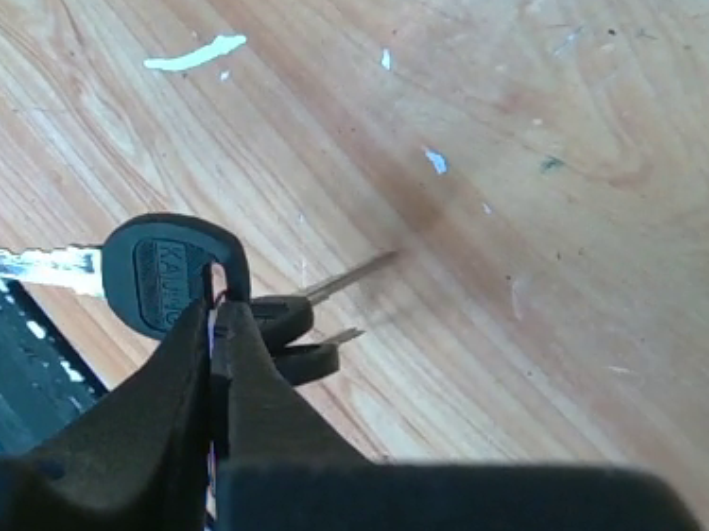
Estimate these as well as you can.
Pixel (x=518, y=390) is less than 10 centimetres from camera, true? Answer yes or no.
No
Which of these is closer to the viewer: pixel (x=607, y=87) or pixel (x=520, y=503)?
Pixel (x=520, y=503)
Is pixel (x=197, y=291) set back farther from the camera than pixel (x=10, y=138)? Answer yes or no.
No
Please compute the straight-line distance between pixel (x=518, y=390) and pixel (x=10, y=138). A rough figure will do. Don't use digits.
Seventeen centimetres
